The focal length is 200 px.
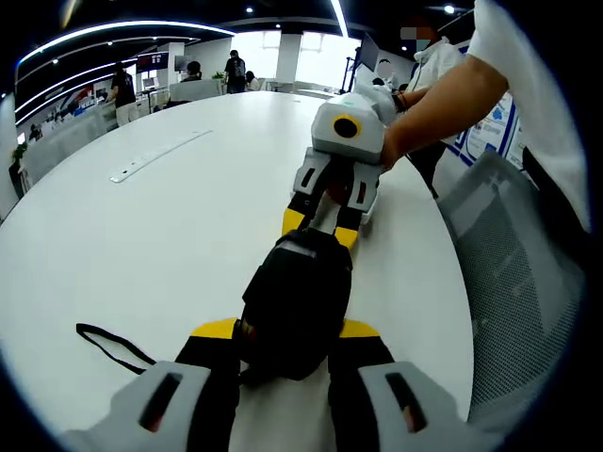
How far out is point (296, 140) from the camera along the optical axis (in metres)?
0.445

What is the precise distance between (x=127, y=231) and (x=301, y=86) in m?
5.642

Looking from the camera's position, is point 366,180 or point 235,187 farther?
point 235,187

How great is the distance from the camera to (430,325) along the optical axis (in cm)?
14.7

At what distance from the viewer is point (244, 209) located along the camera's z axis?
232 millimetres

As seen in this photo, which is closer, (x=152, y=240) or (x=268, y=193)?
(x=152, y=240)

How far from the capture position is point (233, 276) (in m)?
0.165

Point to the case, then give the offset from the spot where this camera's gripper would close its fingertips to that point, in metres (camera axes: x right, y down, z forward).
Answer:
(296, 292), offset (-0.003, -0.034, -0.040)

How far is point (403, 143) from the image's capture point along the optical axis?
0.780 ft

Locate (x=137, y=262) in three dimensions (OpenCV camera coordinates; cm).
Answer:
(-15.7, 3.3, 15.2)

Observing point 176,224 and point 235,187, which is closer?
point 176,224

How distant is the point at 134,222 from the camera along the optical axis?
0.188 m

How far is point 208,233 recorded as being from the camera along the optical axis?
0.646ft

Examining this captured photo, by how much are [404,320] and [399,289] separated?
1.40 inches

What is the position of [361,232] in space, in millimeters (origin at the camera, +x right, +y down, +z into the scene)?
(82, 3, 233)

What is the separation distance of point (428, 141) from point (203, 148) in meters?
0.412

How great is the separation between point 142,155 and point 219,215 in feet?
0.991

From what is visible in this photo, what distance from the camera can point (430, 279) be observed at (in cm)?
19.1
